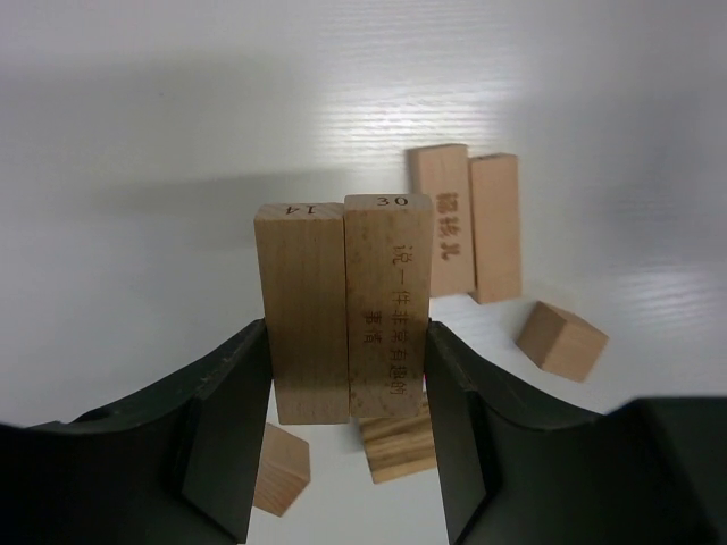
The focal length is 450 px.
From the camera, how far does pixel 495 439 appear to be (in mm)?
64

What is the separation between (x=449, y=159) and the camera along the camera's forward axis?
20.9cm

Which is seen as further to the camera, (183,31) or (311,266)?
(183,31)

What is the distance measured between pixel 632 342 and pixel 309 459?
20.9 cm

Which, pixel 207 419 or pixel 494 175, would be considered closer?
pixel 207 419

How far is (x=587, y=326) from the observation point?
0.239 metres

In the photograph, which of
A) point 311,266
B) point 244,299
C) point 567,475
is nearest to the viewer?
point 567,475

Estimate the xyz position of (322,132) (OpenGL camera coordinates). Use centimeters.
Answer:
(-2.2, 6.6, -21.0)

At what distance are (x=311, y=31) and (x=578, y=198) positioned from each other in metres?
0.161

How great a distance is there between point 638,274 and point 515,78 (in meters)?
0.138

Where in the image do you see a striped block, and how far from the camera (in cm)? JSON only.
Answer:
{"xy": [400, 444], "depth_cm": 23.7}

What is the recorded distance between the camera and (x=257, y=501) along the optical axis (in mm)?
233

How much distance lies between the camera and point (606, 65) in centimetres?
22.1

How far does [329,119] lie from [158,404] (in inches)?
6.45

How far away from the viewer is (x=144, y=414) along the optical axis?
0.070m

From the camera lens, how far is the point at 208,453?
0.280ft

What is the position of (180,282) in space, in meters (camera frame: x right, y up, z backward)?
(-0.093, -0.005, -0.221)

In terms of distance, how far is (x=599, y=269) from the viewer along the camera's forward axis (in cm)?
25.6
